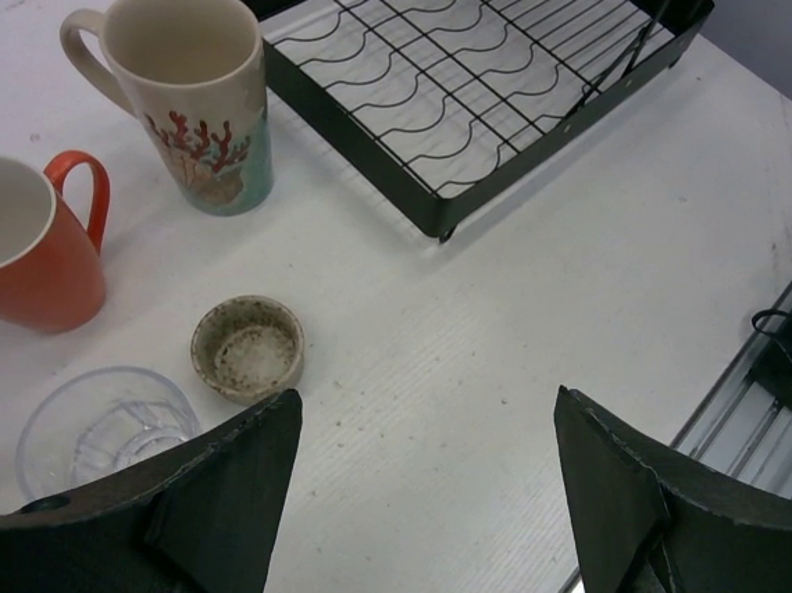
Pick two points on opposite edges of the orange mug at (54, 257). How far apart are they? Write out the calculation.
Actual span ~ 11.3 cm
Edges: (54, 157), (54, 331)
Span in the image = 331 - 157 = 174 px
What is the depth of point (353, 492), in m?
0.367
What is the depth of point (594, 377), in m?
0.430
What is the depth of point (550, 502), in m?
0.385
